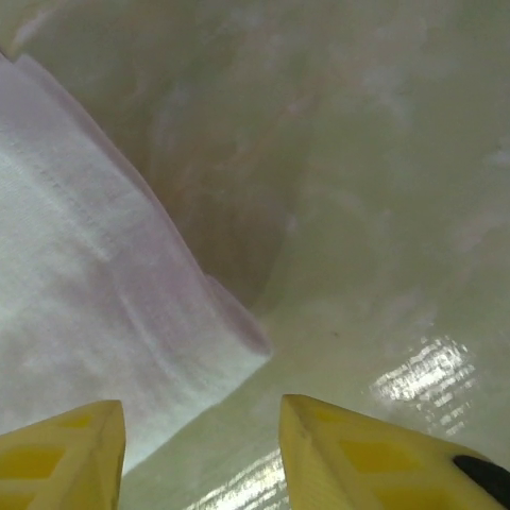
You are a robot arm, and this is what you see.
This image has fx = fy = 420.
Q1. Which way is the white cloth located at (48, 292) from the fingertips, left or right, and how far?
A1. 1.9 inches left

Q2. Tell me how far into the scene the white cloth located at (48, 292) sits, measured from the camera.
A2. approximately 5.3 inches

